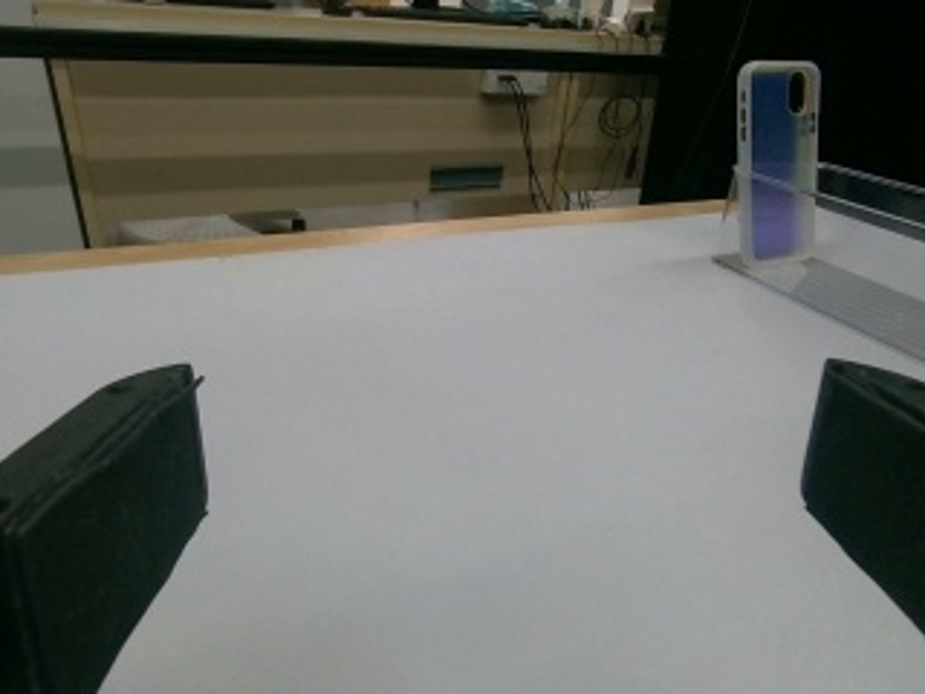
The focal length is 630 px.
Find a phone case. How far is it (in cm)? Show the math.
Position in the image: (779, 82)
Opposite edges: (779, 62), (779, 258)
Size in pixels = 258 - 62 = 196 px
Physical size ≈ 14.4 cm
Depth = focal length × physical size / size in pixels = 630 × 14.4 / 196 = 46.3 cm
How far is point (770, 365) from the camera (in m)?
0.346
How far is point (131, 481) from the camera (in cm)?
7.2
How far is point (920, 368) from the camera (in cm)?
35.6
